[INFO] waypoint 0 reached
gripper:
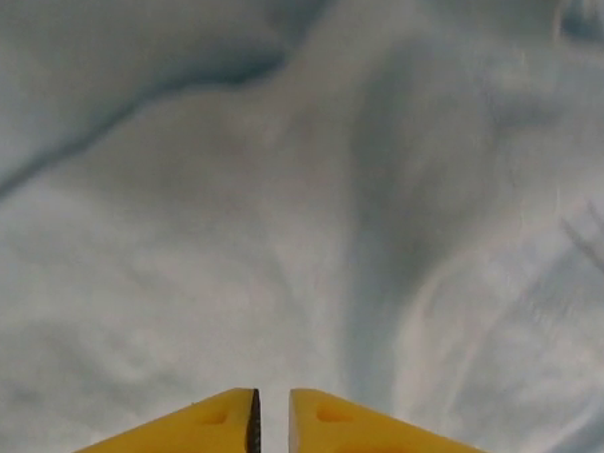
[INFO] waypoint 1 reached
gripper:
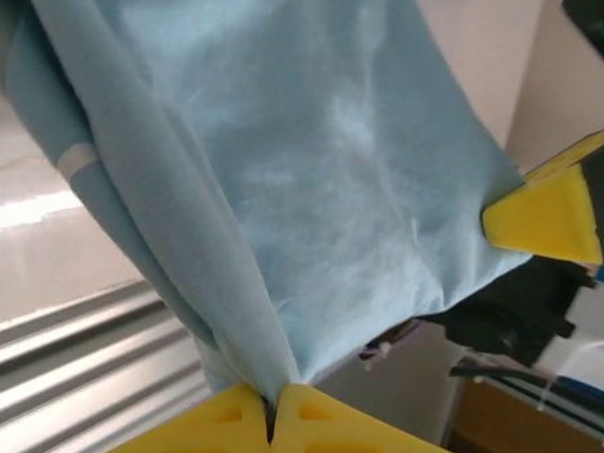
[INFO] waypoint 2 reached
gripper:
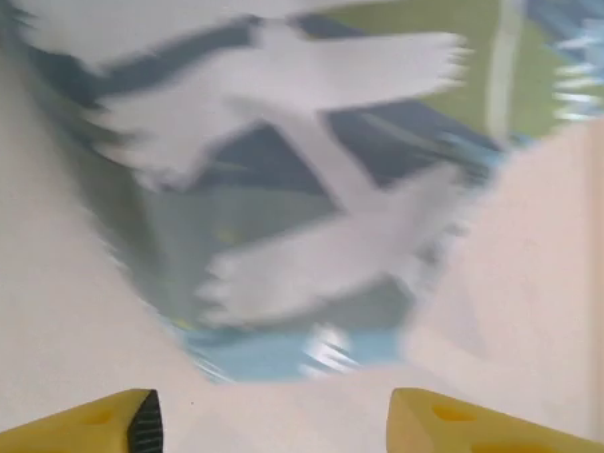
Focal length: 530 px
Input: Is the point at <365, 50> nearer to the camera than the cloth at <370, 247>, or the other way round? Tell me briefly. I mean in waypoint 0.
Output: The point at <365, 50>, I think.
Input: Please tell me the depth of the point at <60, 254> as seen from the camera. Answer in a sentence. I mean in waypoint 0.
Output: The point at <60, 254> sits about 0.113 m away.
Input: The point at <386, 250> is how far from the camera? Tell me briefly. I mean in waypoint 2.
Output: 0.158 m.
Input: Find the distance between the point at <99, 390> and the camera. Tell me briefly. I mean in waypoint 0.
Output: 0.131 m.
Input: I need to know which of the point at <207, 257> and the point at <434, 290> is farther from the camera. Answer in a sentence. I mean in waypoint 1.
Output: The point at <434, 290> is further away.
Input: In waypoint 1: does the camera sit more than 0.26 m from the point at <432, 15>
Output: Yes
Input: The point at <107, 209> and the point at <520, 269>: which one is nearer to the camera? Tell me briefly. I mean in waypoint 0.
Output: The point at <107, 209>, I think.
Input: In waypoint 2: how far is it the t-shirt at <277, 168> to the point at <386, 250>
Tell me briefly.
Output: approx 0.048 m
